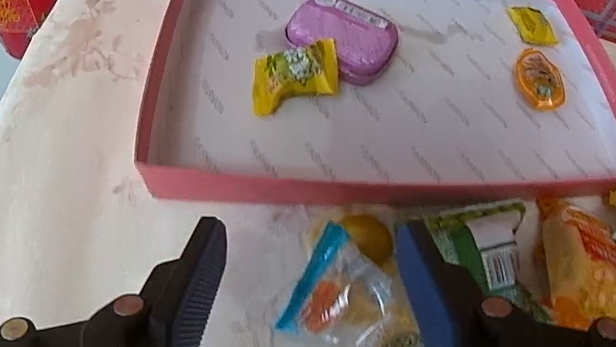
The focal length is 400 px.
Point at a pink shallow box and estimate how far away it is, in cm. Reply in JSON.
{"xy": [167, 43], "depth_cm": 18.7}
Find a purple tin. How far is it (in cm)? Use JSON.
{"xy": [342, 39], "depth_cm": 20.9}
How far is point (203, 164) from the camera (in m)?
0.180
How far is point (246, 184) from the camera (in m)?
0.152
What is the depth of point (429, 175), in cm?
19.1
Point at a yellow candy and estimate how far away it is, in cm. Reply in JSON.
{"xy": [296, 74], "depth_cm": 19.0}
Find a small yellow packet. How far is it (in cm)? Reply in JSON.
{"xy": [534, 25], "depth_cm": 24.8}
